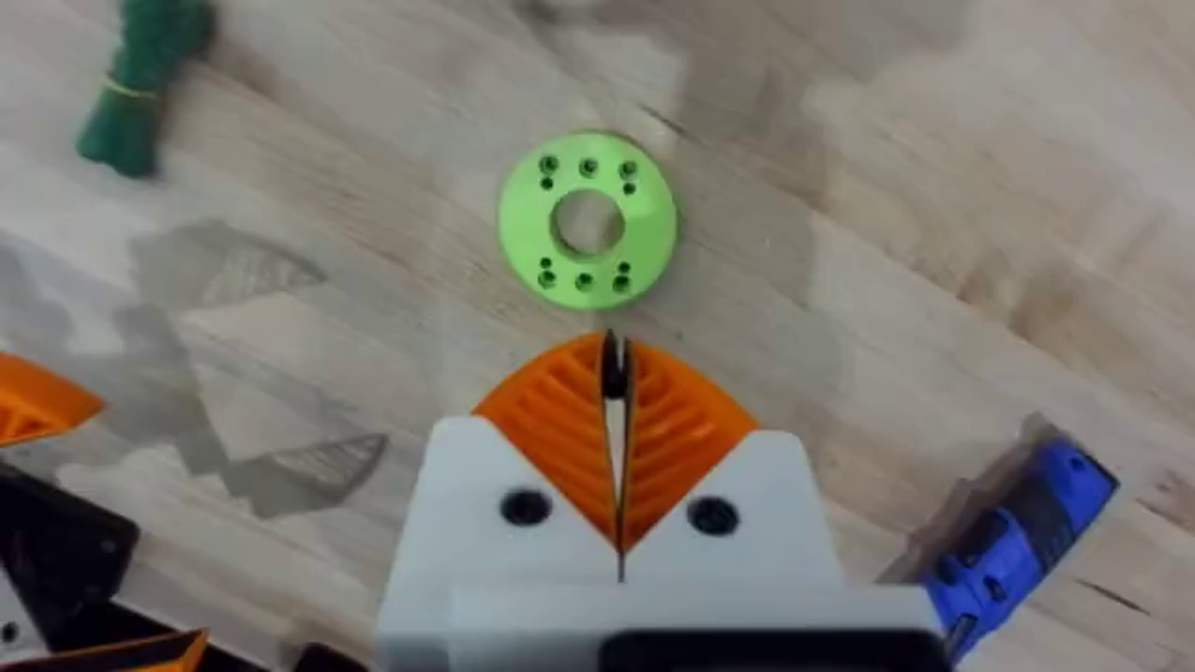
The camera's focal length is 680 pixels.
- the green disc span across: 8.9 cm
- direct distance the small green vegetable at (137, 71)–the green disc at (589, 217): 22.3 cm
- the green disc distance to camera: 35.8 cm
